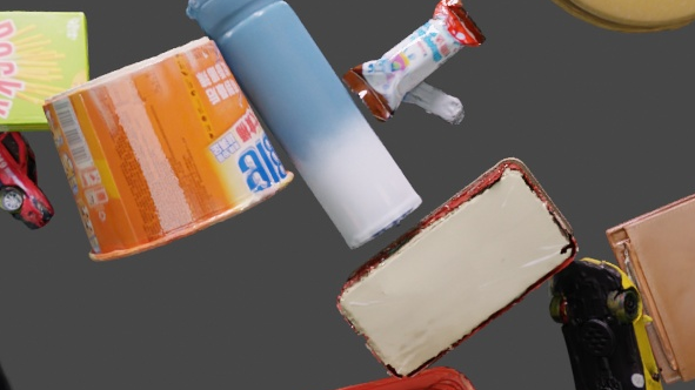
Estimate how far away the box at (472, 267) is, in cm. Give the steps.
Endpoints: (363, 340), (551, 200)
Real size ≈ 17.1 cm
Size in the image = sqrt((551 - 363)^2 + (340 - 200)^2) = 234 px
Focal length ≈ 1080 px
Depth = focal length * real size / size in the image = 1080 * 17.1 / 234 = 78.9 cm
